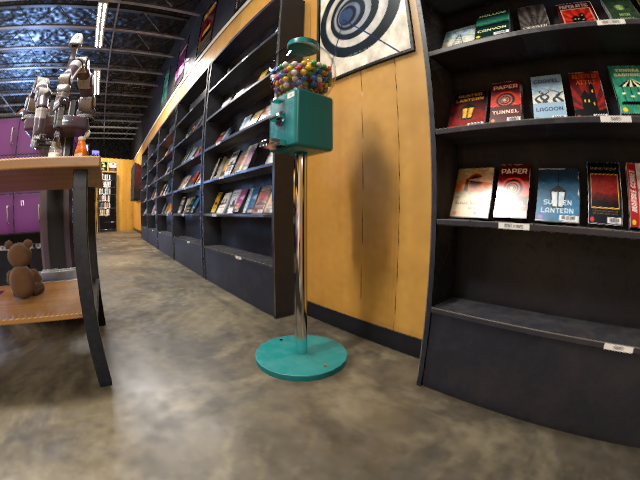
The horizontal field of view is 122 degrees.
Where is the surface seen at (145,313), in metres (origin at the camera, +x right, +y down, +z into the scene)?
(-1.052, 0.443, 1.560)

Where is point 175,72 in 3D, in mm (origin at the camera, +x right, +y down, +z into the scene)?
(-2593, -3006, 4365)

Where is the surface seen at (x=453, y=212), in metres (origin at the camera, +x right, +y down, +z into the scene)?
(0.429, -0.088, 0.897)

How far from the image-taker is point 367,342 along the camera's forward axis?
4.329 ft

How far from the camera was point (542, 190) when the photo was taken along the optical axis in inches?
27.26

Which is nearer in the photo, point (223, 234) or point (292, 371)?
point (292, 371)

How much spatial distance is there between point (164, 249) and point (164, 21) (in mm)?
4138

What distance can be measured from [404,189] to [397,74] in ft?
1.673

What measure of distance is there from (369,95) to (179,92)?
4.010m

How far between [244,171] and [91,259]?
105.5cm

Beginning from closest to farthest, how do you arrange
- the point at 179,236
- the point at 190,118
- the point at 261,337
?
the point at 261,337 → the point at 190,118 → the point at 179,236

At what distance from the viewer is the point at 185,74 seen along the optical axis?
12.371 ft

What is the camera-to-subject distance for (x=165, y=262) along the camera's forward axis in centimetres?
328.9

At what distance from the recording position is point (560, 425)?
542 mm

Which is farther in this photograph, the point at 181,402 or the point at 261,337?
the point at 261,337

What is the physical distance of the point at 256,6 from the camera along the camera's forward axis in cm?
205.7

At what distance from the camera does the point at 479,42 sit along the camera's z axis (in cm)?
67.5

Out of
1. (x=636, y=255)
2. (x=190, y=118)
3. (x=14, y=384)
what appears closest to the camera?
(x=636, y=255)

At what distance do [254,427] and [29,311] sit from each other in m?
0.896

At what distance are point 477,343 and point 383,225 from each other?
2.098 feet

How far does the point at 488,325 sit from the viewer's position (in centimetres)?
74.4

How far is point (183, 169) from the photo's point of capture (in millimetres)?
3318

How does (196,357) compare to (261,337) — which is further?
(261,337)
